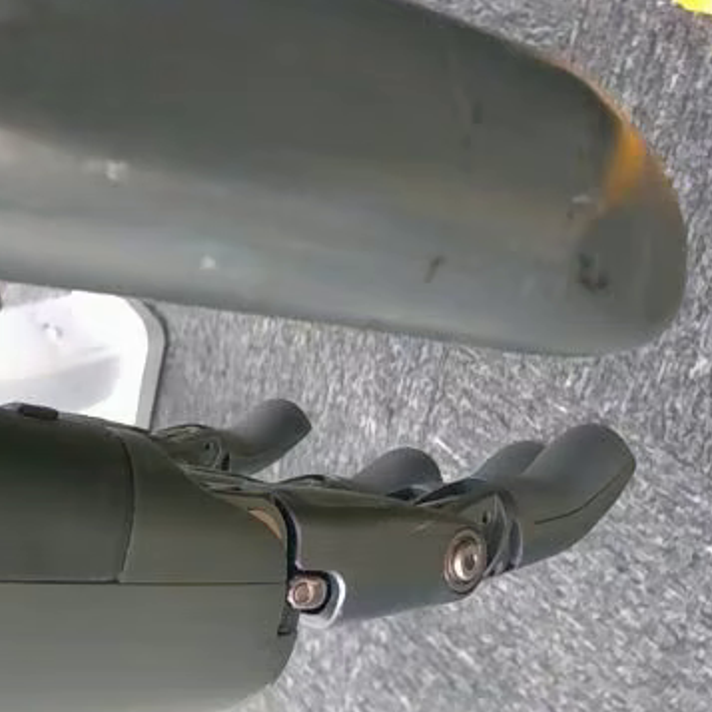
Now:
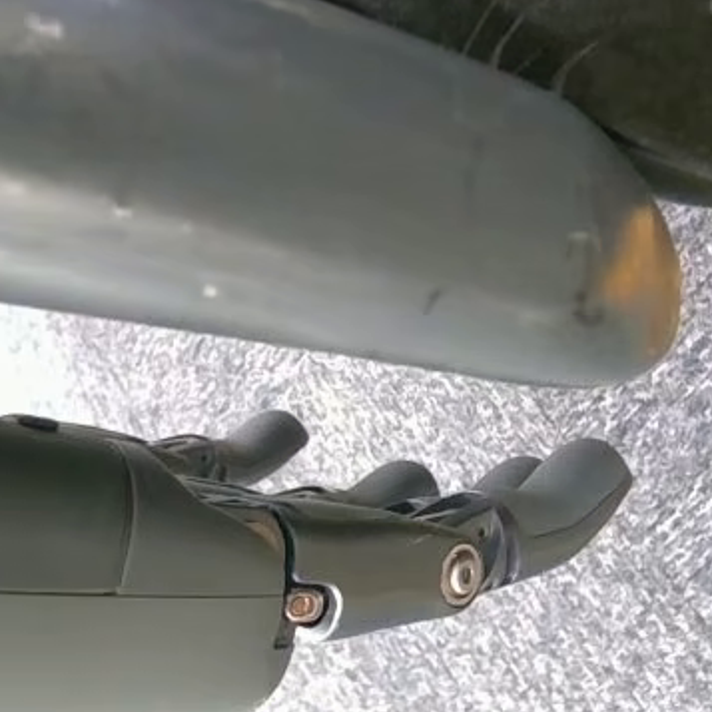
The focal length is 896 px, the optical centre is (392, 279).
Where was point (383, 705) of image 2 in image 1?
out of view
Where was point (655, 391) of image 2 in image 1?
out of view
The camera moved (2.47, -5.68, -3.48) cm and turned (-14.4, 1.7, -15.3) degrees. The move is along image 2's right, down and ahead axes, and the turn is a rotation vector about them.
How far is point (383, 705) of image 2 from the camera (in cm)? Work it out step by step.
In image 1: out of view, so can't triangulate
Depth by eye ≈ 46.2 cm
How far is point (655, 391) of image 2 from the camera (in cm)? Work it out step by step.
In image 1: out of view, so can't triangulate
Depth by eye ≈ 38.8 cm
